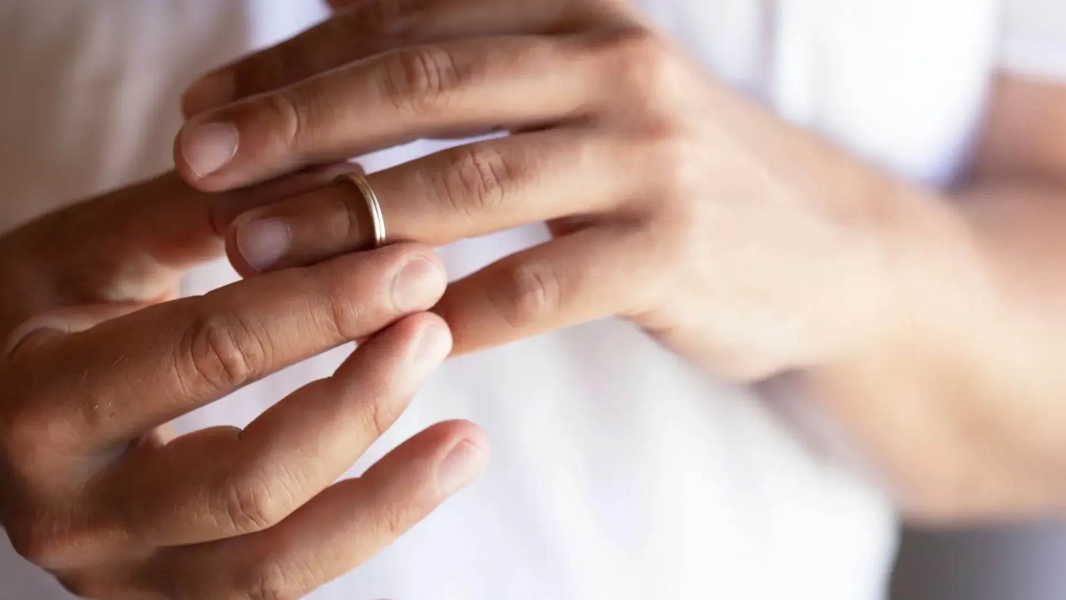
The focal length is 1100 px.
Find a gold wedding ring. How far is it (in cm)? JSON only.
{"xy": [370, 204], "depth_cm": 26.7}
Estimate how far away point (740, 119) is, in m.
0.31
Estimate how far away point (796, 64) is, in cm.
34.0
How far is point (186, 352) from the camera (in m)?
0.26
